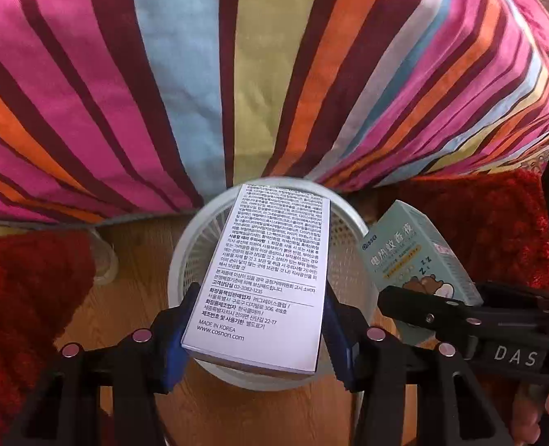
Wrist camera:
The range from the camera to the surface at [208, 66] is 9.8 centimeters.
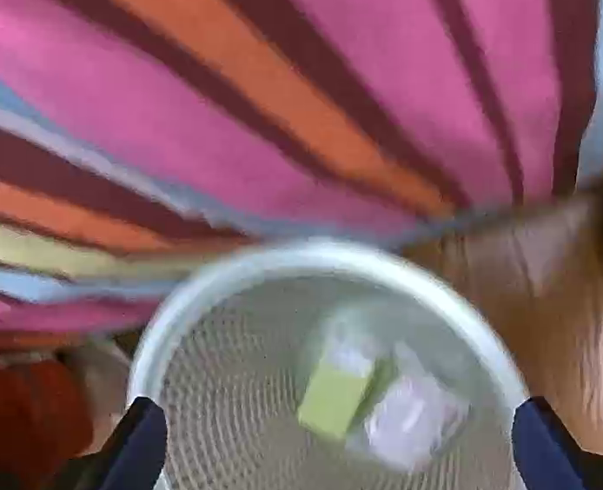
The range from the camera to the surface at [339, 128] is 15.6 centimeters.
